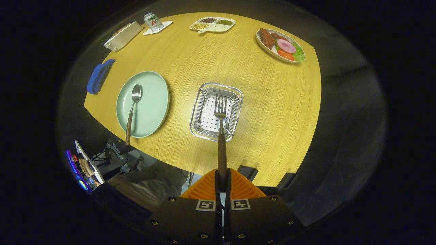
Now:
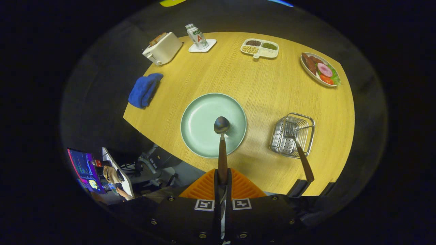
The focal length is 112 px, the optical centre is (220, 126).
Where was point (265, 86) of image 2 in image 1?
[201, 59]
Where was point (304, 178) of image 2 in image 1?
[249, 165]
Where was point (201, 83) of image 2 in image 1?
[141, 62]
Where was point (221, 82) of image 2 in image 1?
[159, 59]
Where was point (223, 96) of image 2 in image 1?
[154, 73]
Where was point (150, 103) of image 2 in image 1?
[101, 88]
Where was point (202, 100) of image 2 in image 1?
[136, 79]
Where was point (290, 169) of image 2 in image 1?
hidden
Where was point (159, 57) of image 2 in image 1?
[116, 44]
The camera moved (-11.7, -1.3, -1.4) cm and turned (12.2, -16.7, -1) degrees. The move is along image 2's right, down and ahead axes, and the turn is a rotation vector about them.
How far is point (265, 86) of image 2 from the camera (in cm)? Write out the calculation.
In image 1: (201, 59)
Lens distortion: too large to triangulate
Estimated depth ≈ 33.3 cm
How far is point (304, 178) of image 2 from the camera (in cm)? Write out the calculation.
In image 1: (249, 165)
Lens distortion: too large to triangulate
Estimated depth ≈ 23.6 cm
